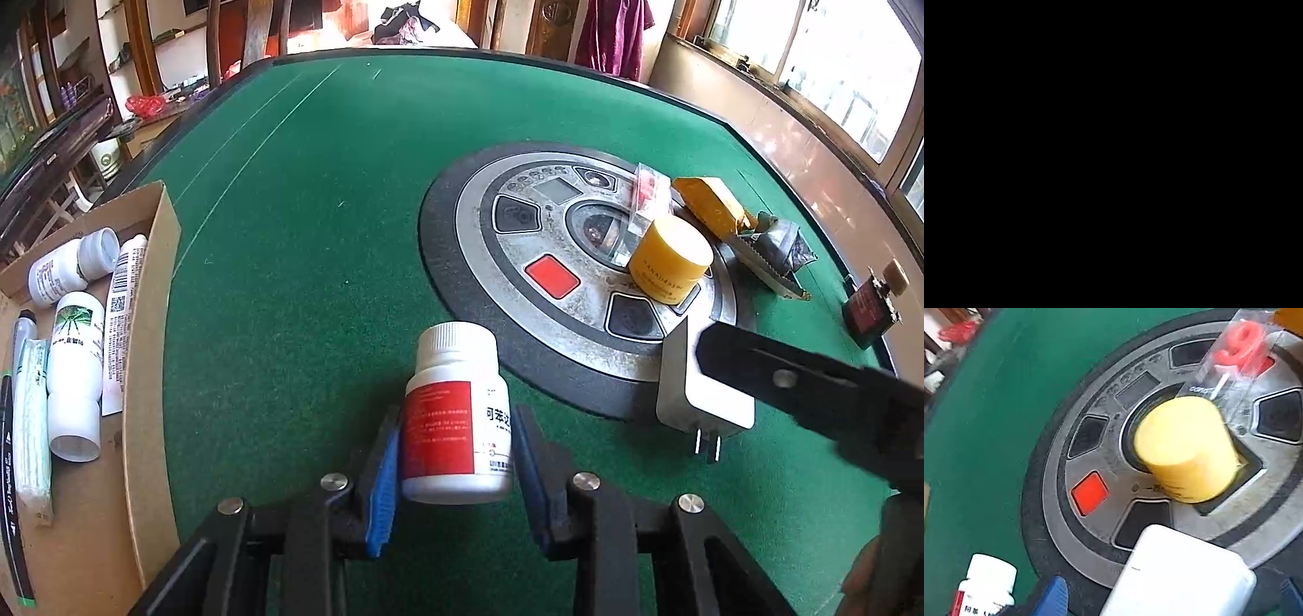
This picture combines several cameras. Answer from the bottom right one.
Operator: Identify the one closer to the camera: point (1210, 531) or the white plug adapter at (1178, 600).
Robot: The closer one is the white plug adapter at (1178, 600).
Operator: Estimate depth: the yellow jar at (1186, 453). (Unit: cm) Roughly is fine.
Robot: Depth: 15 cm.
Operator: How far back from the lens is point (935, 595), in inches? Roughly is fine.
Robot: Somewhere near 10 in.
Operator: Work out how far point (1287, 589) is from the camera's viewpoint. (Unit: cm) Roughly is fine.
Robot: Approximately 9 cm.
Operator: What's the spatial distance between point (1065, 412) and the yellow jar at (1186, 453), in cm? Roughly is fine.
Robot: About 15 cm, straight-line.
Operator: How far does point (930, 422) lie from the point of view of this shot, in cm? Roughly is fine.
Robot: 48 cm or so.
